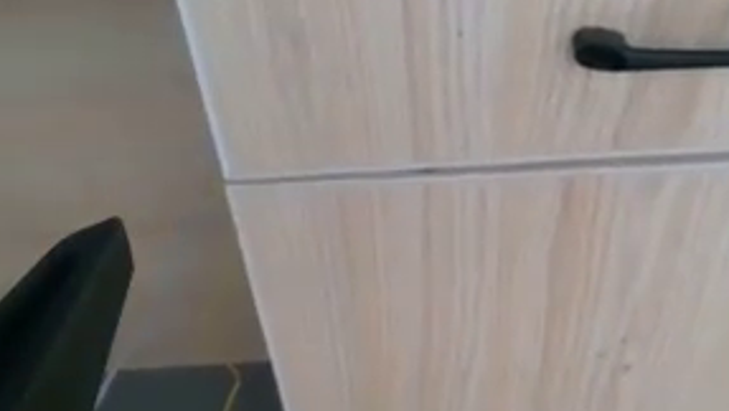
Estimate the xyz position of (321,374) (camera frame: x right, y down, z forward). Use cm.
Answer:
(-2.6, 10.4, 50.2)

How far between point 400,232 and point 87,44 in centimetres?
56.2

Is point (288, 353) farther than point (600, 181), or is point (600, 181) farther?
point (288, 353)

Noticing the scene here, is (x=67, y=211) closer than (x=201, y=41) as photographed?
No

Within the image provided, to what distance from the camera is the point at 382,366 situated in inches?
19.61

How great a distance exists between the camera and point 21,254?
1.10m

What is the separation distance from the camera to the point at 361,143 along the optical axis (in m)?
0.41

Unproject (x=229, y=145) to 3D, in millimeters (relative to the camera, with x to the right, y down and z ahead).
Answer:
(-64, -28, 404)

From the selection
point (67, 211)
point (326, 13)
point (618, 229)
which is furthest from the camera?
point (67, 211)

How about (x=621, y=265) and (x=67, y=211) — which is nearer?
(x=621, y=265)

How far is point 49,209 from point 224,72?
0.75 m

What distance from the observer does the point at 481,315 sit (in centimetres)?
46.8

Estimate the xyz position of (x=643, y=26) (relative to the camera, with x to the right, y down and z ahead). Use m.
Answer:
(0.122, -0.077, 0.362)

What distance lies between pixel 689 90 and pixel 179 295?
879 mm

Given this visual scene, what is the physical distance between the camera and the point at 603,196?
0.41 m

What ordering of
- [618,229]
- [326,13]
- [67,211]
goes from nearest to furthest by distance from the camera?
[326,13]
[618,229]
[67,211]

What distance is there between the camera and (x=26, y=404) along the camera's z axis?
0.08 meters

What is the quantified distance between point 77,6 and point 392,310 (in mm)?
546

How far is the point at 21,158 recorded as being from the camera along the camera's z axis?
98.3 centimetres

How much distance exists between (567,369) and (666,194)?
0.471ft

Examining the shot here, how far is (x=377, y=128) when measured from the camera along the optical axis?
15.73 inches

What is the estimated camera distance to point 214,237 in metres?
1.06

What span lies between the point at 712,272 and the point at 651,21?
6.13 inches
